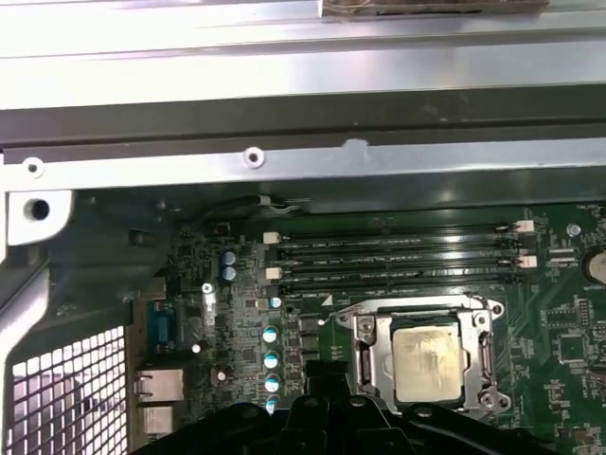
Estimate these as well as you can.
### How far does the cpu cover at (365, 358) lie from the point of view of this shot?
22.2 cm

### Which one is deeper in the image, the point at (402, 357) or the point at (337, 24)?
the point at (337, 24)

### Checking: how far is the point at (364, 255) from my camera right now?
22.9 cm

### how far away is the point at (223, 400) from the camera in this shot
22.4 cm

### How much distance lies between the point at (402, 357) and the cpu cover at (365, 358), point to point?
2.2 cm

### Estimate the camera's range to the point at (345, 229).
23.0 cm

